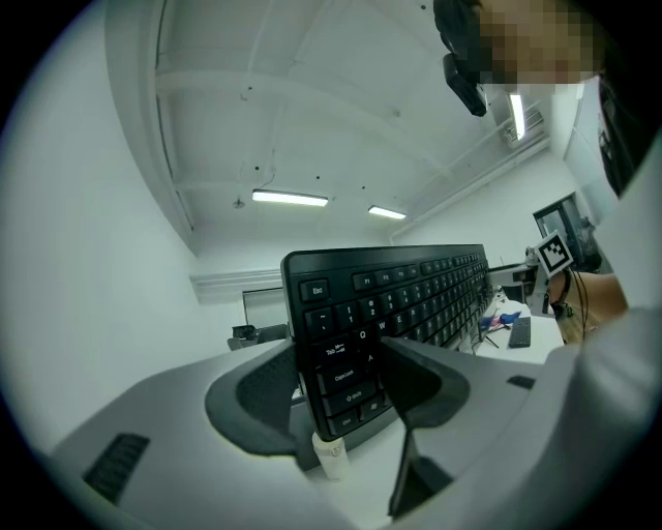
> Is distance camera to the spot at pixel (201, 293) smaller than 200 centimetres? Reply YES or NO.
NO
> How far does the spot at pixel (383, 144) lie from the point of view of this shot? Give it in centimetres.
Roughly 225.3 centimetres from the viewpoint.
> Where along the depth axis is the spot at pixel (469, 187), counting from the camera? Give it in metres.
Close to 2.685 metres.
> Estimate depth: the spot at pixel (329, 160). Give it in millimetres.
That's 2419 millimetres.
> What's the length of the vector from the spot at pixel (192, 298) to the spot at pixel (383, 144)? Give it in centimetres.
About 430.4 centimetres.
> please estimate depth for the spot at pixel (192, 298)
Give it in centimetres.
I'd estimate 219.9 centimetres.
